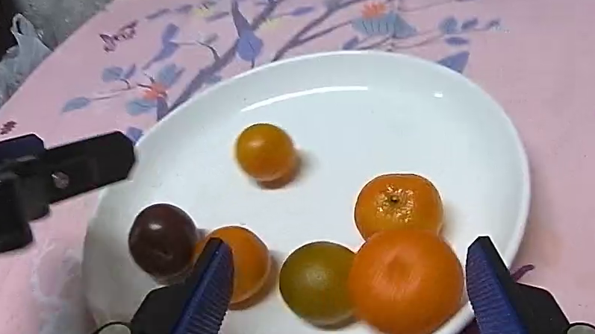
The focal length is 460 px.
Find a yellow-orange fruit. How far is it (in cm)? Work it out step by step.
Pixel: (263, 153)
Endpoints: (246, 175), (288, 134)
Apparent size = √((288 - 246)² + (175 - 134)²) = 59 px
Actual size ≈ 3.5 cm
Distance from the camera = focal length × actual size / apparent size = 460 × 3.5 / 59 = 27.3 cm
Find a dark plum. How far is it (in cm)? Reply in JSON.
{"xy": [163, 238], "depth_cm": 22.1}
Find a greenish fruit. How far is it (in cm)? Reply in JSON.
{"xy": [318, 282], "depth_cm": 18.8}
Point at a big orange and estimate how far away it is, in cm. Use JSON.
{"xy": [405, 282], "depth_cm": 17.3}
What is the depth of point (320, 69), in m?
0.342
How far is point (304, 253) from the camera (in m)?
0.196
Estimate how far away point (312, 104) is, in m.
0.333
